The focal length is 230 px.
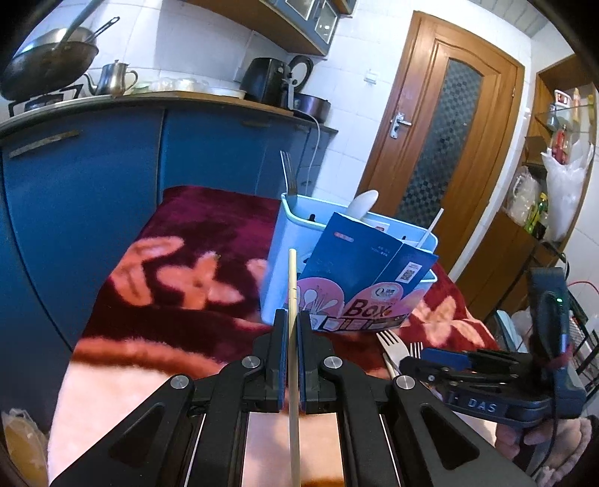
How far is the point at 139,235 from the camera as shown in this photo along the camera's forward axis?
26.9 cm

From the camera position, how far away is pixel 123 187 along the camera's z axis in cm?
38.6

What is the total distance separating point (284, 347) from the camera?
3.66 inches

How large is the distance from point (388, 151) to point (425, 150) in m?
0.245

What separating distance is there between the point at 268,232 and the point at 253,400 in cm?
31.6

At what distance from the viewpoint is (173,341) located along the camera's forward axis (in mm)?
170

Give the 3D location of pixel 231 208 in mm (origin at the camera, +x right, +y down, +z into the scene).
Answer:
(-113, -86, 404)

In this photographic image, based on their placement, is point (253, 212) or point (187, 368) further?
point (253, 212)

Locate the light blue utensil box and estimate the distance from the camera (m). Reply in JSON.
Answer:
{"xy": [279, 254], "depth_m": 0.189}

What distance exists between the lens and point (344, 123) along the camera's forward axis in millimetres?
1325

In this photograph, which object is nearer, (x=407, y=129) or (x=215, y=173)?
(x=215, y=173)

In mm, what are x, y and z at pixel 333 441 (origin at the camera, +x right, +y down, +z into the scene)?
(30, 143, 134)

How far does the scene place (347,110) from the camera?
1.276 metres

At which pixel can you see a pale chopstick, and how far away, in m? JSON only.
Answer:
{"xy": [292, 277], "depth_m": 0.135}

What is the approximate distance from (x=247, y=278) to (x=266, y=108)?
25.99 inches

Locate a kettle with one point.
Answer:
(114, 78)

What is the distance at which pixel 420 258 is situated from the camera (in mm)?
186

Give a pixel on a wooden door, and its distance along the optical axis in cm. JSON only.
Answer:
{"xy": [441, 130], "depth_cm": 106.1}

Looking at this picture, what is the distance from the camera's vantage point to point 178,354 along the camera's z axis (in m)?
0.162

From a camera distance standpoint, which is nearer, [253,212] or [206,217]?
[206,217]

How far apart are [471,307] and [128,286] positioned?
143.1 centimetres
